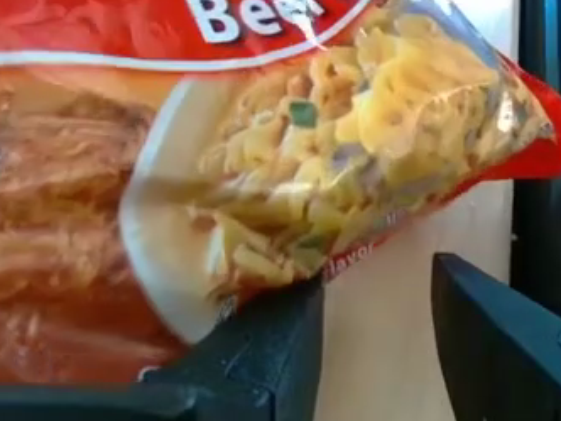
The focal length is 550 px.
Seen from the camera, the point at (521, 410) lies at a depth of 6.7 centimeters.
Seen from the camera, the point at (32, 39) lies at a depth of 8.9 centimeters.
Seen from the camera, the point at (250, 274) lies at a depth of 8.5 centimeters.
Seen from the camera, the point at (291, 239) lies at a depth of 8.8 centimeters.
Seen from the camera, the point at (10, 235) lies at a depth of 8.0 centimeters.
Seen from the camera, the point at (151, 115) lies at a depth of 8.7 centimeters.
